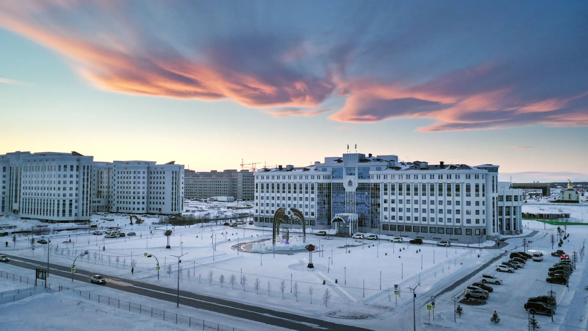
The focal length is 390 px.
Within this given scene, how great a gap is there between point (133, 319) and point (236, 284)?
18.8m

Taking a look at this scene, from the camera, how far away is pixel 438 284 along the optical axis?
6194cm

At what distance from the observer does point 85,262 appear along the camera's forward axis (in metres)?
78.8

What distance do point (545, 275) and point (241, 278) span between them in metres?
53.4

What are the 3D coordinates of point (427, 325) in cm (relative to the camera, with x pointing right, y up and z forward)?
(1527, -1824, 4416)

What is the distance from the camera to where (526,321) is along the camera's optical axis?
45.1 meters

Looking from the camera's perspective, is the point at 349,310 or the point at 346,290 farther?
the point at 346,290

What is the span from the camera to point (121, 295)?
5566 cm

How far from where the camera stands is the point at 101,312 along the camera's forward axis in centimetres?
4872

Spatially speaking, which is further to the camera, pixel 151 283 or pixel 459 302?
pixel 151 283

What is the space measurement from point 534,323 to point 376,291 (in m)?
21.5

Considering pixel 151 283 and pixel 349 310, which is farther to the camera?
pixel 151 283

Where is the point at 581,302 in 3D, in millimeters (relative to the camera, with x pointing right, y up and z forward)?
(38919, -18455, 52406)

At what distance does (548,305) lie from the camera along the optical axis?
47969 millimetres

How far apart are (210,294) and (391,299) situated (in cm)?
2592

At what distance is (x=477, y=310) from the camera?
49625 millimetres

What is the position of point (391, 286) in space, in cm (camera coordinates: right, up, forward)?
(1553, -1913, 6150)

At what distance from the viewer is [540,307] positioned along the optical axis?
157ft

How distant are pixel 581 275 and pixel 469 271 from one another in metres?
18.0

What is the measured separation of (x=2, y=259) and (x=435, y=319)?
273ft

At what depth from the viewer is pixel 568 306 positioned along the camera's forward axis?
50531 millimetres
